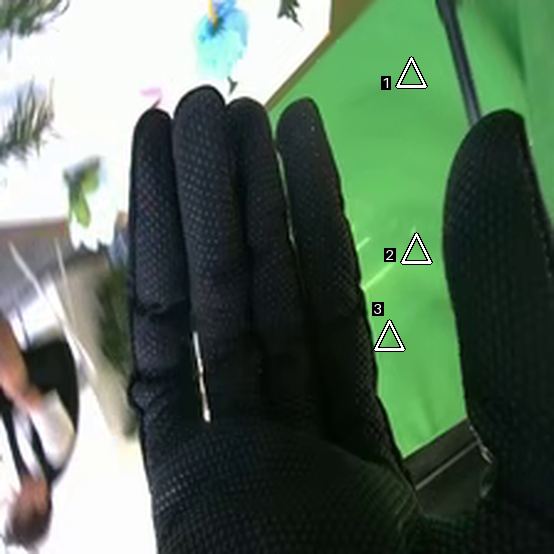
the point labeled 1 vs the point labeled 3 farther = the point labeled 3
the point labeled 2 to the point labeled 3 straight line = 0.28 metres
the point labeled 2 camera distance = 1.37 metres
